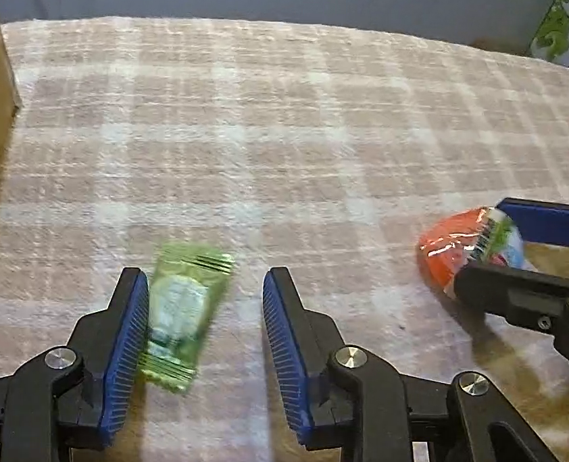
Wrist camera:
The distance between the lens and the point at 311,365 is 86 millimeters.
The image puts the point at 465,307 at a depth of 158 millimeters.
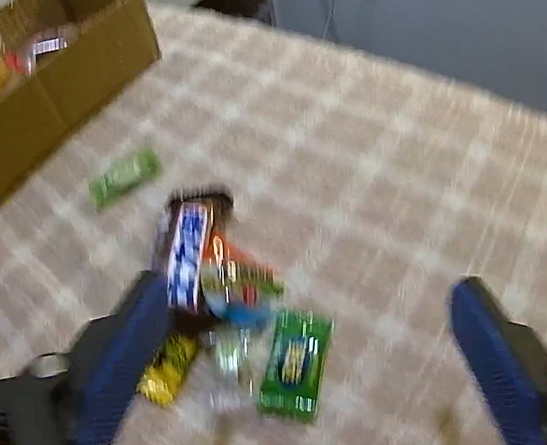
The distance between the lens and the point at 264,399 is 171 millimeters.
The image puts the point at 327,84 at a depth of 273 millimeters.
